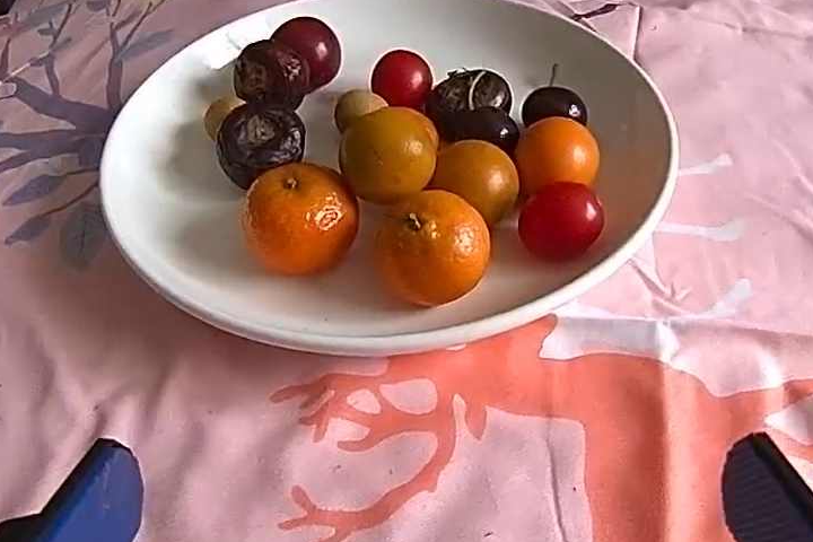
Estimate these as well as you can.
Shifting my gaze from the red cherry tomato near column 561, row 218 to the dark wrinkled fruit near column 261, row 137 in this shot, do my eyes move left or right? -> Left
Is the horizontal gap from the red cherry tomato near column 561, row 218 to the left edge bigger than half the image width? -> Yes
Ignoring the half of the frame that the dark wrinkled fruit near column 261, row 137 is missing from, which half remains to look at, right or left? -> Left
